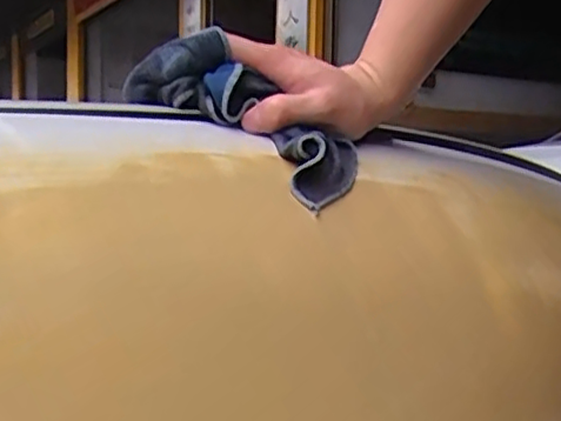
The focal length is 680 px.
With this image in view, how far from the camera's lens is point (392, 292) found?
390 mm

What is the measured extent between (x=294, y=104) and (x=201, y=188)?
0.107 meters

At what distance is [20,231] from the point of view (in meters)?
0.308

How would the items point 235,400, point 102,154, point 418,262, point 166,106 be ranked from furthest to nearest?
point 166,106 > point 418,262 > point 102,154 > point 235,400

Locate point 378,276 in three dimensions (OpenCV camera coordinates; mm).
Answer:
(56, 38, 390)

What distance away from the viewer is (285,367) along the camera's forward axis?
0.342 metres

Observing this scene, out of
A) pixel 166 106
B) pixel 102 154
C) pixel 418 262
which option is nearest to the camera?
pixel 102 154

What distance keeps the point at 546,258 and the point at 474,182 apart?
0.254 ft

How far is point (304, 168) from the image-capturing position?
0.396 meters

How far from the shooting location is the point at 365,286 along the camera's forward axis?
38.1 centimetres

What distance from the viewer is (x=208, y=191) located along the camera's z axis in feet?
1.241

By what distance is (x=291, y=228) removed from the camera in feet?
1.230

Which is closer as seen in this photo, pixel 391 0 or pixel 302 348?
pixel 302 348

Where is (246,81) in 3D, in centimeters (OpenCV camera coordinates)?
(-2.3, -8.7, 45.8)

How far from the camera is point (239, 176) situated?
1.302ft

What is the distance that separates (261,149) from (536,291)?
0.211 m

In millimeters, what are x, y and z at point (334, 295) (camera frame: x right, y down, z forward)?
(29, 46, 367)

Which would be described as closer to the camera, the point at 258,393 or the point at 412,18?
the point at 258,393

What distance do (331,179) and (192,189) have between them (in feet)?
0.304

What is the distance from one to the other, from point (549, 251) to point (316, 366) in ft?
0.794

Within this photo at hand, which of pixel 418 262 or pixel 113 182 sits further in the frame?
pixel 418 262

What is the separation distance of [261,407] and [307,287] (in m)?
0.066

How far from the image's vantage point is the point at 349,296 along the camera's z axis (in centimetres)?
37.2
